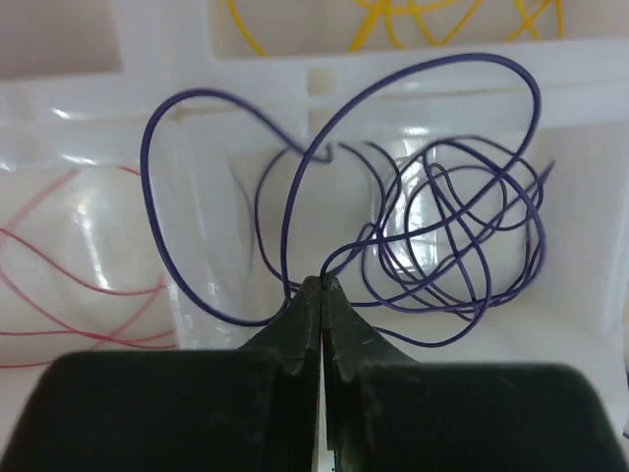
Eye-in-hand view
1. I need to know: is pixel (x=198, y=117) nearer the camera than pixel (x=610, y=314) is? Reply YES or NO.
YES
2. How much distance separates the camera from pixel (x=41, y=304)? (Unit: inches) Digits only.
7.1
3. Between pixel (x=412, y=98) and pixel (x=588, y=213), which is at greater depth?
pixel (x=588, y=213)
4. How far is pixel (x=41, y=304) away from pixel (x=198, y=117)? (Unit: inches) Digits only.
5.8
